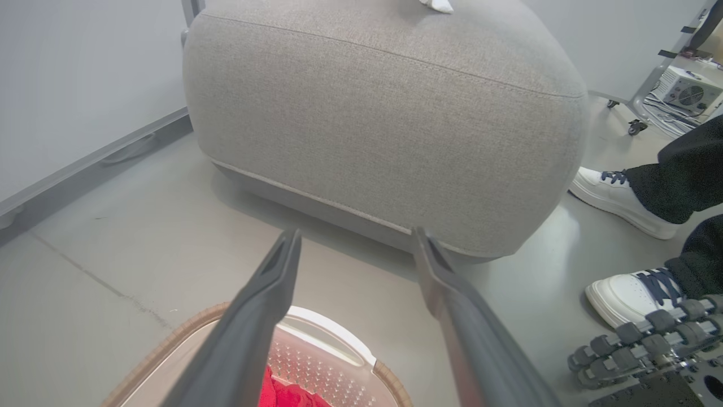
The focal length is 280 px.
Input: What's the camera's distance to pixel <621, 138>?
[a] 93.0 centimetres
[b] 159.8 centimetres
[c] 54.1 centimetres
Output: [a]
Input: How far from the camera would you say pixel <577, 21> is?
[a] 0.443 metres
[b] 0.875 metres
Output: [b]
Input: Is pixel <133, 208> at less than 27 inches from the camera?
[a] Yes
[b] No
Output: [a]
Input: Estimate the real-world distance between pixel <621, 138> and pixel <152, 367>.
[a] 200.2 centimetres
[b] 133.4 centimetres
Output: [b]
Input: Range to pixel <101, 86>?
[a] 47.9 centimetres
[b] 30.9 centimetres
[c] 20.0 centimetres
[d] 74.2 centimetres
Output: [a]
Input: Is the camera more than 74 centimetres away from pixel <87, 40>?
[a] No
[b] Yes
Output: [a]
